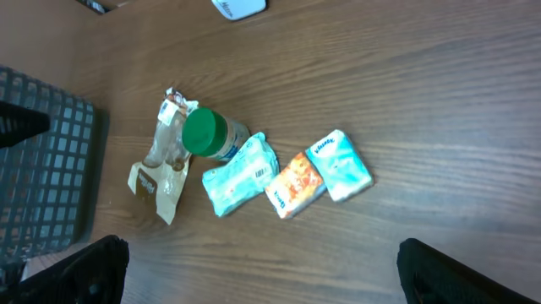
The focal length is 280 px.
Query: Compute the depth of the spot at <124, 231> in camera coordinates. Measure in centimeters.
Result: 57.0 cm
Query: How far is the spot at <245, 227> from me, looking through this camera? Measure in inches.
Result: 16.1 in
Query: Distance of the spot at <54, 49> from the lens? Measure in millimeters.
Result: 859 mm
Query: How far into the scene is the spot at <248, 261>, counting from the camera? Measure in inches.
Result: 15.6 in
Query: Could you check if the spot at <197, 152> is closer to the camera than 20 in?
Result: yes
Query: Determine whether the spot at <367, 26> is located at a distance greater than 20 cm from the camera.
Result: yes
